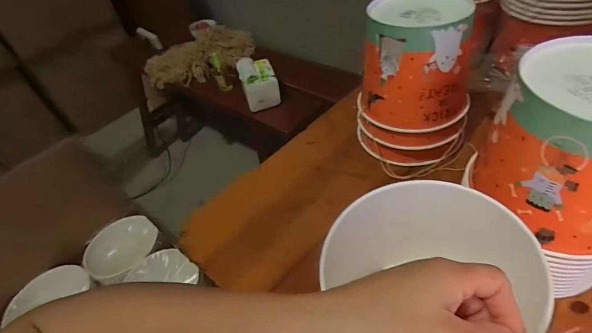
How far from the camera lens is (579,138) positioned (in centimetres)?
22.8

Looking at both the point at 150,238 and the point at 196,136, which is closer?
the point at 150,238

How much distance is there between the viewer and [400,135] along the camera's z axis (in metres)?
0.465

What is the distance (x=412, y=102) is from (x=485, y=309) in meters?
0.279

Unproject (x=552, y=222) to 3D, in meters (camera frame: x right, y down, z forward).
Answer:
(0.221, 0.048, 0.276)

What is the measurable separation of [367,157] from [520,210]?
10.02 inches

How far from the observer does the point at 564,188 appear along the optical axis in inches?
9.94

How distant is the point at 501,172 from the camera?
297mm

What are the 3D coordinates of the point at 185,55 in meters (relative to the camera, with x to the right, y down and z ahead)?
(-0.368, -0.374, 1.203)

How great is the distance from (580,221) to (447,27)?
23.9 cm

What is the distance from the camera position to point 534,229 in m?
0.287

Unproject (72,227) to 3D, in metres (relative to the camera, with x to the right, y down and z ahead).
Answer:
(-0.631, 0.175, 1.039)

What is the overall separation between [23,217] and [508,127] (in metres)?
1.000

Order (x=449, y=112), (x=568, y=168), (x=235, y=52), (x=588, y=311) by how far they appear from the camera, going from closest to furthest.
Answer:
(x=568, y=168) < (x=588, y=311) < (x=449, y=112) < (x=235, y=52)

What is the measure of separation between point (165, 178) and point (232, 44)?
665 millimetres

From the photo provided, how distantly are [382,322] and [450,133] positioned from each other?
1.194 feet

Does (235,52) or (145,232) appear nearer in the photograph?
(145,232)

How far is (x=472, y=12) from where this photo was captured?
1.294 ft

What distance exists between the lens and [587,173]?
0.237m

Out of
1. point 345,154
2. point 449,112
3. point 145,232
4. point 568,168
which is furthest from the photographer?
point 145,232

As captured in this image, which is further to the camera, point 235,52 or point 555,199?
point 235,52

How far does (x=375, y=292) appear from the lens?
0.185 meters

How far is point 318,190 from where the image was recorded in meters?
0.498
